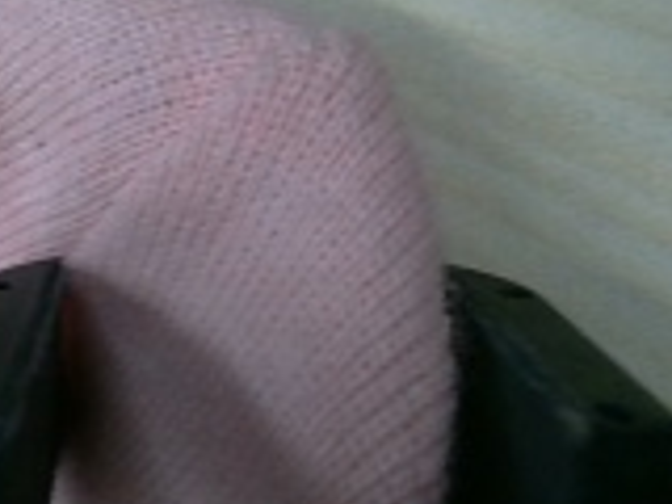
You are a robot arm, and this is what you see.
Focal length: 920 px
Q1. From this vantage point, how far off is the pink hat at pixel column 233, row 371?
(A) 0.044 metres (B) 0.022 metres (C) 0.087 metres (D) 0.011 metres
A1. C

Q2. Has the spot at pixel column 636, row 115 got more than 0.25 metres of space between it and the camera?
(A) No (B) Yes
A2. A

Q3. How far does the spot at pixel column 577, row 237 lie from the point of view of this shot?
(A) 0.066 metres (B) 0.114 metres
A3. B

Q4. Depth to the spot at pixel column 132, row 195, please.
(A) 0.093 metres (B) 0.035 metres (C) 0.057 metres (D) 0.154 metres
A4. A

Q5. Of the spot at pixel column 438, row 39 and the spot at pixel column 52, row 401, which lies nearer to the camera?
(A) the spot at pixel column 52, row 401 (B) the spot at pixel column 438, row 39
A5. A

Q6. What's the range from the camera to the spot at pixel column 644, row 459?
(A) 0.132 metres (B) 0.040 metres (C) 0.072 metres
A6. C

